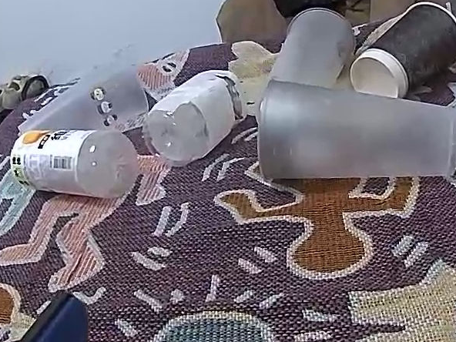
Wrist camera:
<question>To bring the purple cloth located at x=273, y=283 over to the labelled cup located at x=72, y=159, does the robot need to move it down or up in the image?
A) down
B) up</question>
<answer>B)</answer>
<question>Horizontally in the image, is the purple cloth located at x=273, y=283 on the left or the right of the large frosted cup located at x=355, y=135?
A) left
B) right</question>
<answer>A)</answer>
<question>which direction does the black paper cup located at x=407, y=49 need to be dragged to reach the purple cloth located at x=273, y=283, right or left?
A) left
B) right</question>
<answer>A)</answer>
